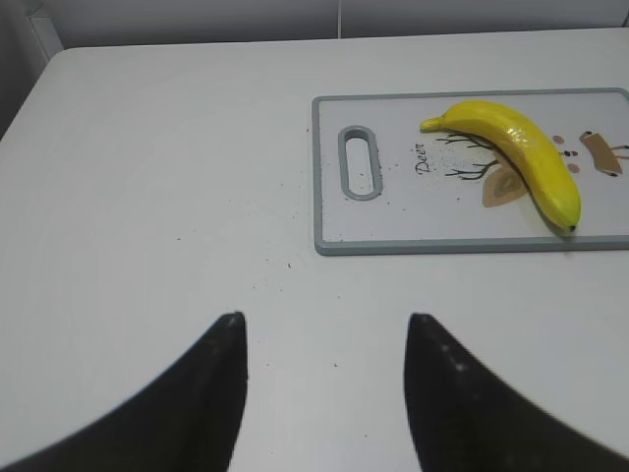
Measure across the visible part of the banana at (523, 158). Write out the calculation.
Actual size ≈ 16.0 cm
Endpoints: (450, 107), (580, 198)
Size in the image = √((580 − 450)² + (198 − 107)²) = 159 px
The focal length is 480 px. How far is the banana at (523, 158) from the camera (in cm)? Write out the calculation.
Distance from the camera = focal length × actual size ÷ size in the image = 480 × 16.0 ÷ 159 = 48.3 cm
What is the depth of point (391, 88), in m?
0.577
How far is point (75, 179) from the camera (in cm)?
48.9
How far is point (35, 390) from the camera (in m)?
0.349
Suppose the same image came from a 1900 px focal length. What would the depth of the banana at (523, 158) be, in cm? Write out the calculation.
Distance from the camera = focal length × actual size ÷ size in the image = 1900 × 16.0 ÷ 159 = 191.2 cm
